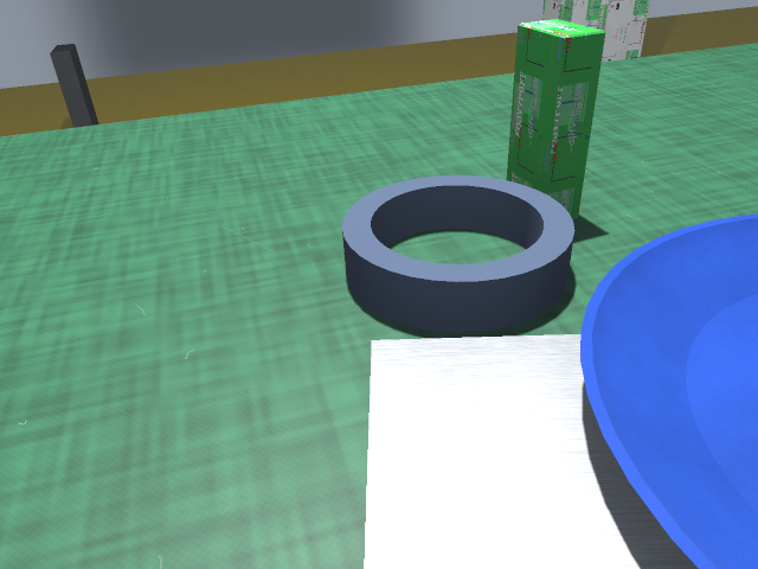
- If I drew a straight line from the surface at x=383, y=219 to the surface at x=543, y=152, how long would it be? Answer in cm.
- Approx. 8.4 cm.
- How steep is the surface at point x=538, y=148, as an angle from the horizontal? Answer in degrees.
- Approx. 90°.
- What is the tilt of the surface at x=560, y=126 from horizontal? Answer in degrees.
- Approx. 89°.
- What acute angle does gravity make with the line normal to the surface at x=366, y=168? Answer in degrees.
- Approx. 0°.
